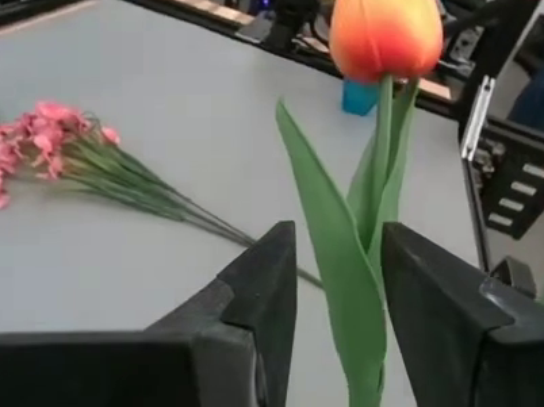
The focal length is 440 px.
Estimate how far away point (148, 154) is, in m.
0.50
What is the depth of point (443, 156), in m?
0.70
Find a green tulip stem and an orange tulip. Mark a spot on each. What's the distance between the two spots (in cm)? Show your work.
Green tulip stem: pixel (383, 177), depth: about 12.2 cm
Orange tulip: pixel (384, 3), depth: about 11.9 cm
Gap across the image: about 4.8 cm
Depth gap = 12.2 - 11.9 = 0.3 cm
Distance = sqrt(gap across the image^2 + depth gap^2) = sqrt(4.8^2 + 0.3^2) = 4.8 cm
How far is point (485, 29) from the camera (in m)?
0.73
